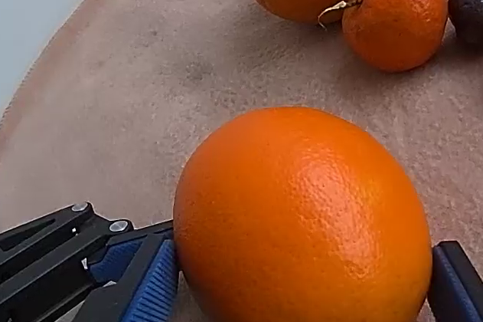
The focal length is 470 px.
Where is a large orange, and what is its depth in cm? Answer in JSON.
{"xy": [301, 224], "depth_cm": 9.3}
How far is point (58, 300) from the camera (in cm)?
13.1
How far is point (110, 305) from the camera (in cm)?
8.3
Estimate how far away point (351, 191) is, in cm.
9.7
